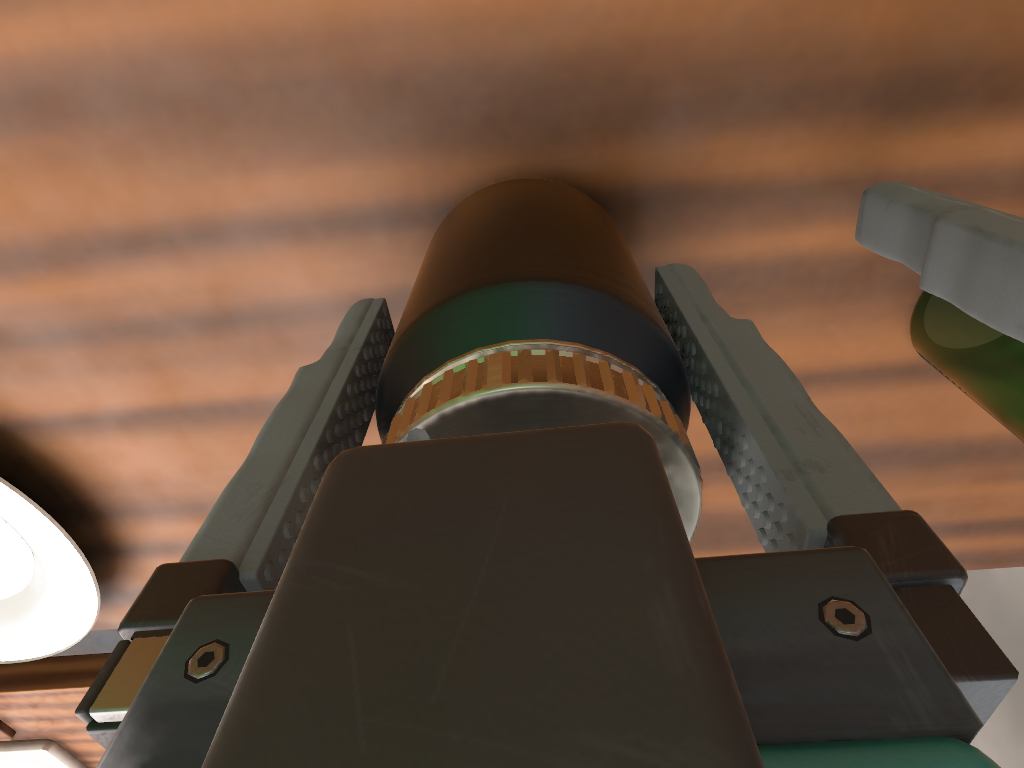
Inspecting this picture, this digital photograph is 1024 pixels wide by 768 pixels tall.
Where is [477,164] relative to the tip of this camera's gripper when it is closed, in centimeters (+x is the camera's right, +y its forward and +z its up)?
(-1.4, 1.6, 5.0)

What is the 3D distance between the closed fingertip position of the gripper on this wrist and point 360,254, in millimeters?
72

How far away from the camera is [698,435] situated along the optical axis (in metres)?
0.25

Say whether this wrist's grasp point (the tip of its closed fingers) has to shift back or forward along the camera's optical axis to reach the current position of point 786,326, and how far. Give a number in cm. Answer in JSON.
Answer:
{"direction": "forward", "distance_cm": 4.9}

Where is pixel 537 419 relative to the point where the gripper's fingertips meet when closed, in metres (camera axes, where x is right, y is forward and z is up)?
(0.002, -0.075, -0.030)

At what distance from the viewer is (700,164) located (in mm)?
183

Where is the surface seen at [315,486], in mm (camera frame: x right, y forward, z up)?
(-37, 104, -20)

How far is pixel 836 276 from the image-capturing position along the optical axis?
0.20 meters

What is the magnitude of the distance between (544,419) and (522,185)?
0.11 metres

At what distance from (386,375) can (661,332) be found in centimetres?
6.1

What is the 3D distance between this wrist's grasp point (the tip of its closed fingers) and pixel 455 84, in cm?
7.3

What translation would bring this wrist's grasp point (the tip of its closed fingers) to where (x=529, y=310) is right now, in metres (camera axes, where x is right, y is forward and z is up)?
(0.001, -0.059, -0.009)

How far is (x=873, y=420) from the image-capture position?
0.24 meters

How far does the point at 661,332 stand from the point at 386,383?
6.1 centimetres

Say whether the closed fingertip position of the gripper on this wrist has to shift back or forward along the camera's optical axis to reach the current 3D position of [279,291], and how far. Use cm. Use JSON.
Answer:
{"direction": "forward", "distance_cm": 4.3}

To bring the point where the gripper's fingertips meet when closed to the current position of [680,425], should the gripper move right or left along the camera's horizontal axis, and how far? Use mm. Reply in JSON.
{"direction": "right", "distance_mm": 29}

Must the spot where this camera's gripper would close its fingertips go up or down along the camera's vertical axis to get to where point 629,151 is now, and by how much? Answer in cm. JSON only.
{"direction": "up", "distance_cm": 5.4}

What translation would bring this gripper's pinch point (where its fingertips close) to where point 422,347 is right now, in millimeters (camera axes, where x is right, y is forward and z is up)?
(-21, -54, -16)

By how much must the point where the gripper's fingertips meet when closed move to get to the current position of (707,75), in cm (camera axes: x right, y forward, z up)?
(5.8, 0.1, 7.2)

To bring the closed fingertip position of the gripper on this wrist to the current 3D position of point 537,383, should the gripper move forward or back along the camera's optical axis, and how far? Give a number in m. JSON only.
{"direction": "back", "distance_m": 0.078}
